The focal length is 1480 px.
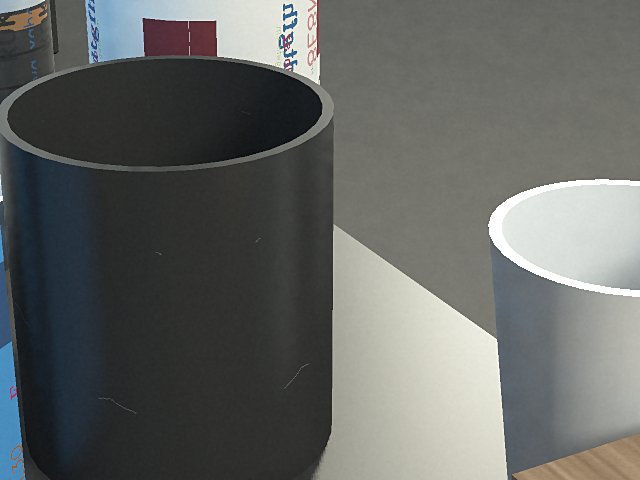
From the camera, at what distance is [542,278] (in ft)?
1.071

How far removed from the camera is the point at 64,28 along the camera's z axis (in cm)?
284.8

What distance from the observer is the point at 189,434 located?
37.7cm

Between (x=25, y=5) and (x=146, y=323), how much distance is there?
22.9 centimetres

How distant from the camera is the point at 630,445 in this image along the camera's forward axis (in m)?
0.317

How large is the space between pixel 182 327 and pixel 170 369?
0.48 inches

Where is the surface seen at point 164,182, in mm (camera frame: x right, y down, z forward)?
(-36, -14, 347)

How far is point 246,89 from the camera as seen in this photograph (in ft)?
1.381

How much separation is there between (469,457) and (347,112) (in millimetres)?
2036

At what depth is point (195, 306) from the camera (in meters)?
0.362

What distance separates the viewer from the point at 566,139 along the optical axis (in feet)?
7.606

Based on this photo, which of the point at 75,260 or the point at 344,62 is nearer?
the point at 75,260

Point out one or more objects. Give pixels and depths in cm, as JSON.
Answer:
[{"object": "mug", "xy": [171, 268], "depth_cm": 35.6}]

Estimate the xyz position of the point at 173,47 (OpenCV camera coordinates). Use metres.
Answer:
(-0.045, -0.059, 0.451)

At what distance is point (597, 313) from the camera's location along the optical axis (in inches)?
12.70

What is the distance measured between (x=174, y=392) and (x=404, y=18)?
2593 mm

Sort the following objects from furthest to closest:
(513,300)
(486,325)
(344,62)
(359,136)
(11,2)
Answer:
(344,62) → (359,136) → (486,325) → (11,2) → (513,300)
